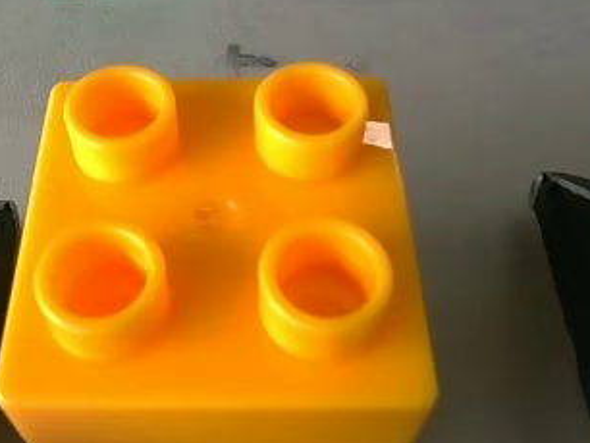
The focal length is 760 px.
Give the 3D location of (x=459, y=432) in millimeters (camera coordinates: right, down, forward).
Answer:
(18, 23, 87)

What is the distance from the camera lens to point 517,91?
4.54 inches

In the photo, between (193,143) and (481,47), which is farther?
(481,47)

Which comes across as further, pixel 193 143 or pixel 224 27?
pixel 224 27

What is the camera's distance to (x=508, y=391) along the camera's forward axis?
8.9cm

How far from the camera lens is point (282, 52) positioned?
11.8 centimetres

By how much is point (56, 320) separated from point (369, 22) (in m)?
0.082

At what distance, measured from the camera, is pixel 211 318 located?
6.3 cm

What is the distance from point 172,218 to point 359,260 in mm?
17

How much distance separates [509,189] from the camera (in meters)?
0.105

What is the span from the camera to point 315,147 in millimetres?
68

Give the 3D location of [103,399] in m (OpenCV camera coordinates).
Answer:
(-0.015, 0.014, 0.059)

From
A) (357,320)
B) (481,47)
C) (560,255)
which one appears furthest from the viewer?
(481,47)

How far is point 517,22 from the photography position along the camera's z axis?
0.408ft

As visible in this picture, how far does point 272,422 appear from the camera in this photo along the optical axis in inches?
2.44

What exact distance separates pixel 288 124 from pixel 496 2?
2.63 inches

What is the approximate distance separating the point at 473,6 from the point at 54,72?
0.068 metres

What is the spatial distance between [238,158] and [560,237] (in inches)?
1.62

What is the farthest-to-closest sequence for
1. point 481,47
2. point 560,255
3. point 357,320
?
point 481,47 > point 560,255 > point 357,320

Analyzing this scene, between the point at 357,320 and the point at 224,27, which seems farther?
the point at 224,27

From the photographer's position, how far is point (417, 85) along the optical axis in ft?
0.379

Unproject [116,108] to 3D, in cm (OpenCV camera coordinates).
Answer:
(-1.7, -1.1, 7.2)
